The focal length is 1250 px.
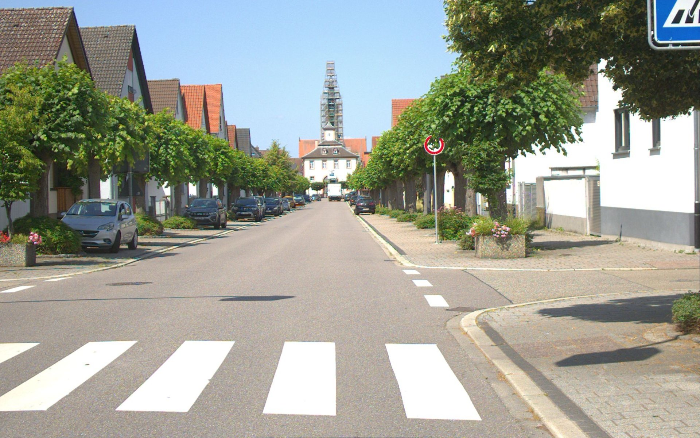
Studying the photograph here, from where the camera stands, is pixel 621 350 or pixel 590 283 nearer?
pixel 621 350

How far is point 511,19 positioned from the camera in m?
12.3

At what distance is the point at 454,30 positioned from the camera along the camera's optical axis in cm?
1304

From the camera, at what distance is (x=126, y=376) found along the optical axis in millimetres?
10418

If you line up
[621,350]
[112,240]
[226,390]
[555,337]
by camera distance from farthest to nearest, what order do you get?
[112,240]
[555,337]
[621,350]
[226,390]

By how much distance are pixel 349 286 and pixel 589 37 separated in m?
9.23

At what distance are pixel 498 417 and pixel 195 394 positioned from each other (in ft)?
7.68

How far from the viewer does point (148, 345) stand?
1259 centimetres

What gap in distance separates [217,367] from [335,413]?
2.45 metres

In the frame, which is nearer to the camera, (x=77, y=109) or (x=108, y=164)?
(x=77, y=109)

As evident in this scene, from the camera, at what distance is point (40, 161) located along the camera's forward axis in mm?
27757

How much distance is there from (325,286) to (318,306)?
333 cm

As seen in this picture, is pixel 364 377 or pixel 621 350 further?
pixel 621 350

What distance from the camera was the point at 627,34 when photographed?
1222 cm

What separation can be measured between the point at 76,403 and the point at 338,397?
1.95m

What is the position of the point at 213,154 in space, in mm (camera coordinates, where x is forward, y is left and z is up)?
(59687, 6420, 2833)

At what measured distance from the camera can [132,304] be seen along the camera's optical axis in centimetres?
1713

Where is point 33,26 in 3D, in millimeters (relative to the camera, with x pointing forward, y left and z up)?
(48324, 12163, 7225)

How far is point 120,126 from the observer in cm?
3176

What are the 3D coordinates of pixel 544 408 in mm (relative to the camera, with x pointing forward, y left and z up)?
(8983, -1412, -1388)

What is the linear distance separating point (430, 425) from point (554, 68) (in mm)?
5480

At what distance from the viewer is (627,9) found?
1131cm

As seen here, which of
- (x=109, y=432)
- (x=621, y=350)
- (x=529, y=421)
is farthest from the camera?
(x=621, y=350)
